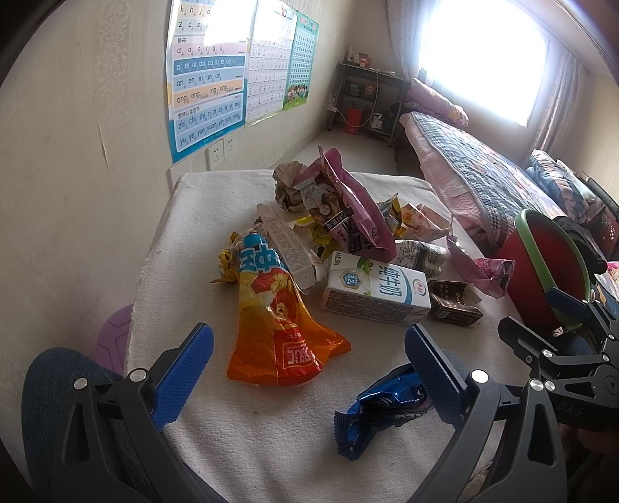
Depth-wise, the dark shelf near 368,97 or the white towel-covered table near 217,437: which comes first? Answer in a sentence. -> Weighing the dark shelf near 368,97 against the white towel-covered table near 217,437 for camera distance, the nearer is the white towel-covered table.
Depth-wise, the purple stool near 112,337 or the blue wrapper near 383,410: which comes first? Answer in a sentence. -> Weighing the purple stool near 112,337 against the blue wrapper near 383,410 for camera distance, the nearer is the blue wrapper.
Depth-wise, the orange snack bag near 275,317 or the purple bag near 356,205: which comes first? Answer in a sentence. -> Weighing the orange snack bag near 275,317 against the purple bag near 356,205 for camera distance, the nearer is the orange snack bag.
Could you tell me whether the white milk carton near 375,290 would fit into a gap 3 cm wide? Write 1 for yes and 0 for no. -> 0
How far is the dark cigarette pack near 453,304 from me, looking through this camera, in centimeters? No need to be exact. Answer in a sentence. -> In camera coordinates, the dark cigarette pack near 453,304 has a depth of 24 cm.
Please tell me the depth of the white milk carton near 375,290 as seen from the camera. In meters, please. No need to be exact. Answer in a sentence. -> The distance between the lens and the white milk carton near 375,290 is 0.22 m.
